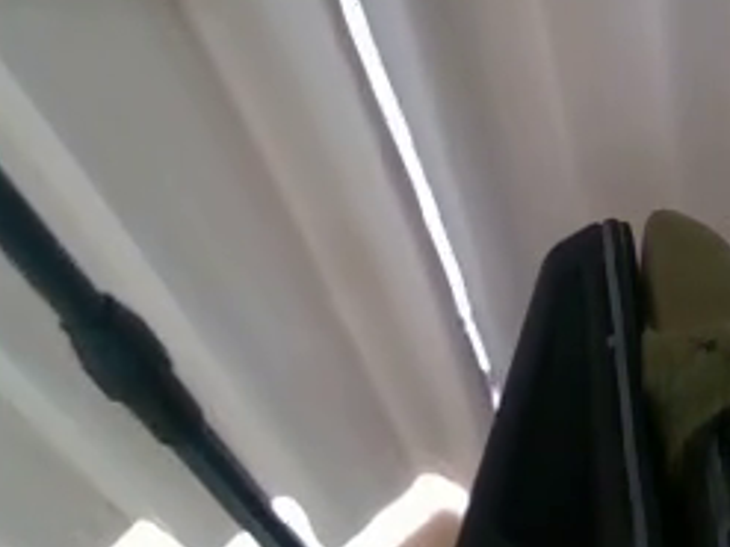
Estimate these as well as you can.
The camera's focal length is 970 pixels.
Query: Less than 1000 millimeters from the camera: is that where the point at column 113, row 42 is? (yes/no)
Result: yes
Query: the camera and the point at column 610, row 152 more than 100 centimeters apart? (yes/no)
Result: no
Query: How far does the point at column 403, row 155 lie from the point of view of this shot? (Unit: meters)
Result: 0.709
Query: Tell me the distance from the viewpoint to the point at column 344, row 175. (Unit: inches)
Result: 29.1
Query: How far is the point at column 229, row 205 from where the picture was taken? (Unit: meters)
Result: 0.800
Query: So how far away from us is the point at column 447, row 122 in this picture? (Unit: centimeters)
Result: 69.0
